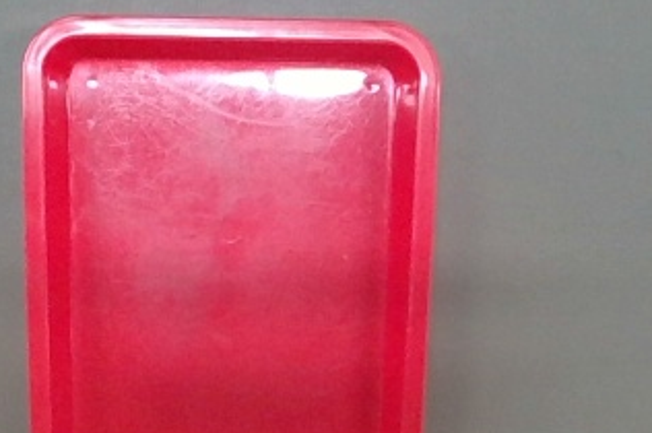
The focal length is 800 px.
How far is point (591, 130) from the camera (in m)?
0.536
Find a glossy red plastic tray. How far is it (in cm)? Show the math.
Location: (232, 172)
Edge pixels: (29, 268), (430, 268)
Size in the image = 430 - 29 = 401 px
True size ~ 26.2 cm
Distance from the camera = focal length * true size / size in the image = 800 * 26.2 / 401 = 52.3 cm
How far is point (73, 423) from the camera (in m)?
0.562
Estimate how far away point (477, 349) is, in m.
0.560
